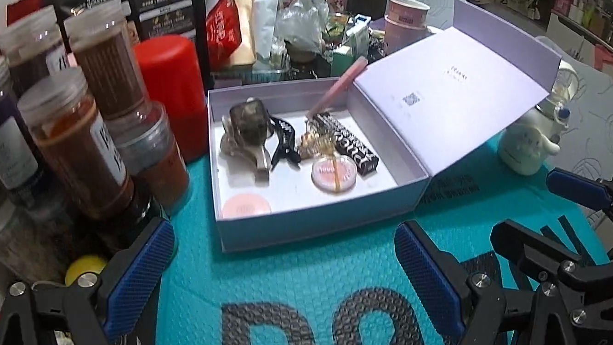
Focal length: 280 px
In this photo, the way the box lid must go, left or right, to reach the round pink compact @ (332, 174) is left.
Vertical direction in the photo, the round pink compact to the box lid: up.
